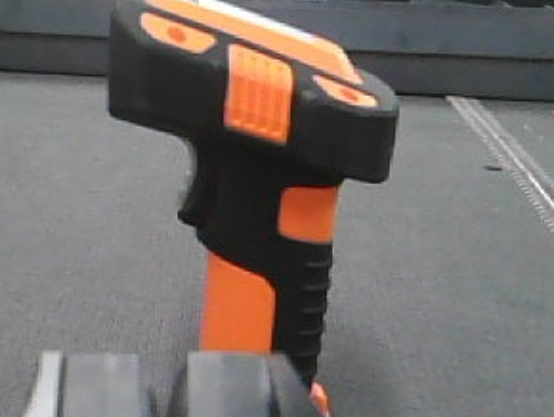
the scanner gun at [253, 152] vs the spot at pixel [547, 299] farther:
The spot at pixel [547, 299].
the scanner gun at [253, 152] / the spot at pixel [390, 33] distance:
25.3 inches.
greater camera distance (the spot at pixel [272, 310], the spot at pixel [243, 71]):
The spot at pixel [272, 310].
farther of the spot at pixel [405, 155] and the spot at pixel [537, 109]:
The spot at pixel [537, 109].
the spot at pixel [390, 33] distance from viewpoint:
36.2 inches.
the spot at pixel [537, 109] → the spot at pixel [547, 299] length:
15.9 inches.
